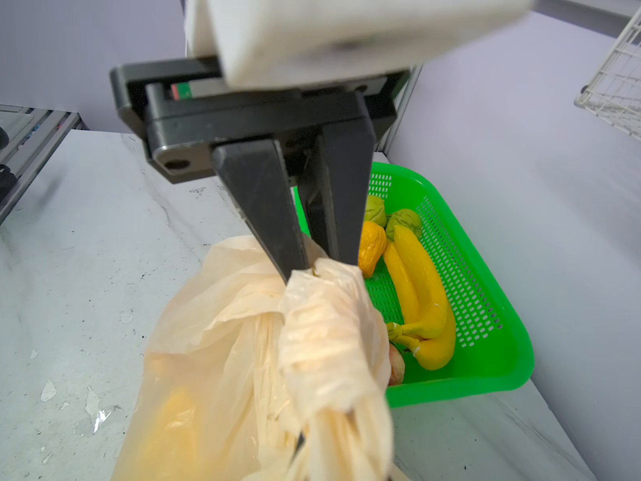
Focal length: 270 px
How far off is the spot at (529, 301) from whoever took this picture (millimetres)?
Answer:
Estimated at 404mm.
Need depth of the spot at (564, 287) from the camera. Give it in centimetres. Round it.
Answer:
Around 36cm.
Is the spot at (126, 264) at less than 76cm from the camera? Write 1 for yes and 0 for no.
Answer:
1
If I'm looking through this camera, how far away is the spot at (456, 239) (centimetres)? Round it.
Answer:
Close to 41cm.
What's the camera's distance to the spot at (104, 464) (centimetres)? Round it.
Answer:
About 25cm from the camera.
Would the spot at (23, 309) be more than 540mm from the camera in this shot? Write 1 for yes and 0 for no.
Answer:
0
